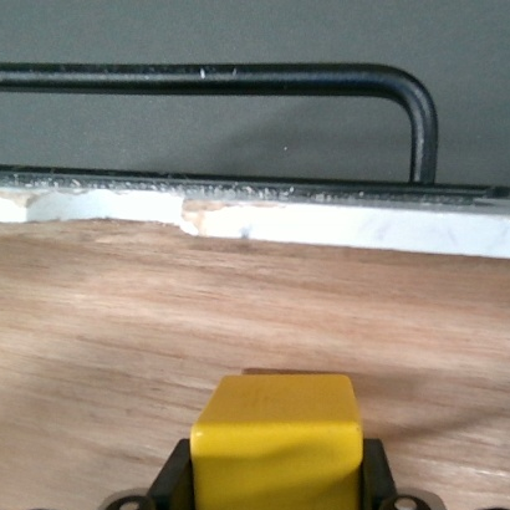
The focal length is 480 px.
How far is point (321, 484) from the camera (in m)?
0.14
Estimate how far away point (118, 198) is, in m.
0.13
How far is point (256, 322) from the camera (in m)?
0.18
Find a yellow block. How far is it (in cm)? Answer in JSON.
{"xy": [275, 438], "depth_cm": 13.7}
